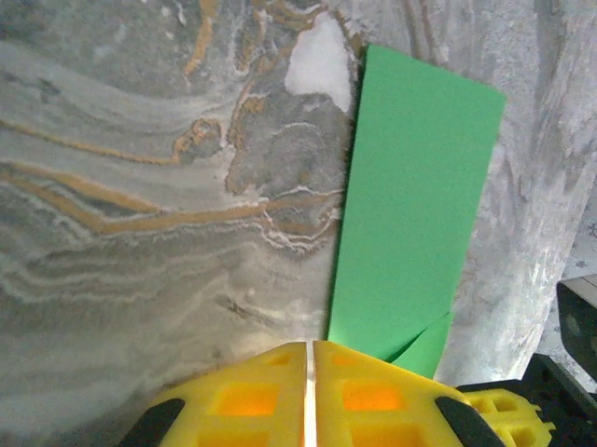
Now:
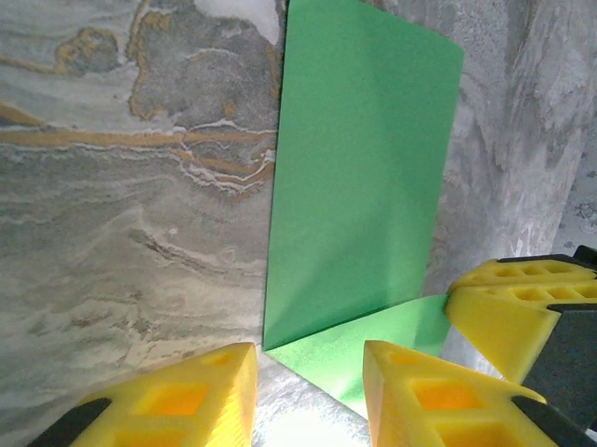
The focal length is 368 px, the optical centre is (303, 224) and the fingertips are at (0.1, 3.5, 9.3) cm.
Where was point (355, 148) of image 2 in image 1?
[407, 197]
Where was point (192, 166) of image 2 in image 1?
[271, 231]
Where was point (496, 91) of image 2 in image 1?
[525, 127]
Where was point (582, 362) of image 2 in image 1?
out of view
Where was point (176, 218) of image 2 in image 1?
[255, 280]
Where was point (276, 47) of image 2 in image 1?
[347, 114]
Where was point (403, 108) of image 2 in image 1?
[448, 155]
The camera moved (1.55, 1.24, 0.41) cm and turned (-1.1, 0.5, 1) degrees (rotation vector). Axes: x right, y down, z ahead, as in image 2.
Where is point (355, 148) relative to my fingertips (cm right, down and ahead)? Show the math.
Match in image 1: (407, 197)
Lens distortion: small
With the camera's turn undone = (407, 197) rotated by (1.1, -0.5, -1) degrees = (403, 188)
Shift in x = 403 − 355 = 48 px
Pixels from centre = 403 − 303 = 100 px
Depth = (focal length × move right − pixels from centre × move ahead) / shift = (368 × 1.55 − 100 × 0.41) / 48 = (570.4 − 41) / 48 = 529.4 / 48 = 11.0 cm
Right of the camera = (x − centre x) × depth / focal length = (355 − 303) × 11.0 / 368 = 1.6 cm
Down from the camera = (y − centre y) × depth / focal length = (148 − 224) × 11.0 / 368 = -2.3 cm
From the fingertips = (right, down, depth) − fingertips = (1.6, -2.3, 11.0) − (0.1, 3.5, 9.3) = (1.5, -5.8, 1.7) cm
Would the fingertips close on that exact spot? no
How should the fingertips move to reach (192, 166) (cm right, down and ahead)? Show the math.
Match in image 1: (271, 231)
Lens distortion: small
With the camera's turn undone = (271, 231) rotated by (1.1, -0.5, -1) degrees = (268, 225)
Shift in x = 268 − 192 = 76 px
Pixels from centre = 268 − 303 = -35 px
Depth = (focal length × move right − pixels from centre × move ahead) / shift = (368 × 1.55 − (-35) × 0.41) / 76 = (570.4 − (-14.35)) / 76 = 584.75 / 76 = 7.7 cm
Right of the camera = (x − centre x) × depth / focal length = (192 − 303) × 7.7 / 368 = -2.3 cm
Down from the camera = (y − centre y) × depth / focal length = (166 − 224) × 7.7 / 368 = -1.2 cm
From the fingertips = (right, down, depth) − fingertips = (-2.3, -1.2, 7.7) − (0.1, 3.5, 9.3) = (-2.4, -4.7, -1.6) cm
Would the fingertips close on that exact spot? no
